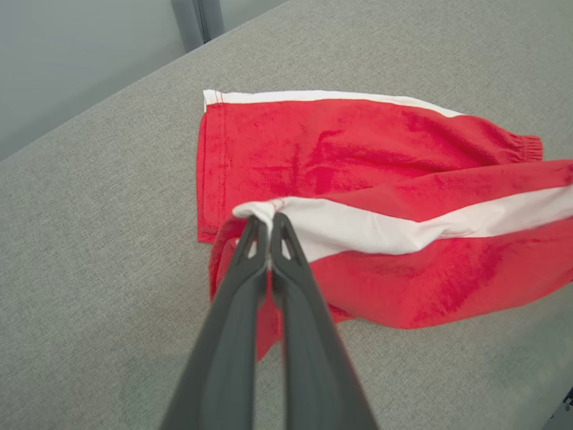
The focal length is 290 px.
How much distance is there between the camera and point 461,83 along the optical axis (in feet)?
1.00

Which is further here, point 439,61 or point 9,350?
point 439,61

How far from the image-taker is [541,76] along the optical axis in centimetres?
32.1

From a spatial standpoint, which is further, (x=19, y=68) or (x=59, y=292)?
(x=19, y=68)

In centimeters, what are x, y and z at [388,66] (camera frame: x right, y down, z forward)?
(10.4, -15.1, 30.0)

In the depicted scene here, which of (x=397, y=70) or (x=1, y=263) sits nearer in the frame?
(x=1, y=263)

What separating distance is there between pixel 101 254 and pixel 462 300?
282 mm

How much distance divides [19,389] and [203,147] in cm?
22.2

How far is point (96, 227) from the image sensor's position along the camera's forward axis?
22.9 centimetres

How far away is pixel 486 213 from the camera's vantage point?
0.777 feet

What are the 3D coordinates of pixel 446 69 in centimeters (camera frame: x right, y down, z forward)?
(16.7, -15.2, 31.0)

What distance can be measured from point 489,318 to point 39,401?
34.0cm

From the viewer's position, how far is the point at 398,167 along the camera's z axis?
0.881 ft

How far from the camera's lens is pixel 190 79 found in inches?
10.92

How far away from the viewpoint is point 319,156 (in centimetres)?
26.3

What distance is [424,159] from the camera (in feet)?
0.87

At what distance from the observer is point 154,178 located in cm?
24.8

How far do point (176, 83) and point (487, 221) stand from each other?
30.0cm

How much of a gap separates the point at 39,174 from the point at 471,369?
0.40 m

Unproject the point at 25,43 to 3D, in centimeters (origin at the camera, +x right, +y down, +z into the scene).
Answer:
(-32.9, -21.7, 32.0)

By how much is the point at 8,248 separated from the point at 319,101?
0.29m
